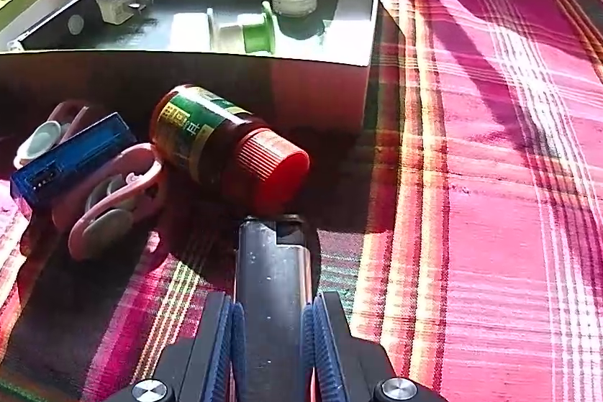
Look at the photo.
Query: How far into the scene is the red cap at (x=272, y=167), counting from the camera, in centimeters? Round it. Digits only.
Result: 14
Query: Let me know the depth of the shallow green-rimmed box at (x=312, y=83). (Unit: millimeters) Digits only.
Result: 170
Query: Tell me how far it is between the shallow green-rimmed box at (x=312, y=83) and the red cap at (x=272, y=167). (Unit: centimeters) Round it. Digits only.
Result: 5
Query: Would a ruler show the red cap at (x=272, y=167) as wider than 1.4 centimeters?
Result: yes
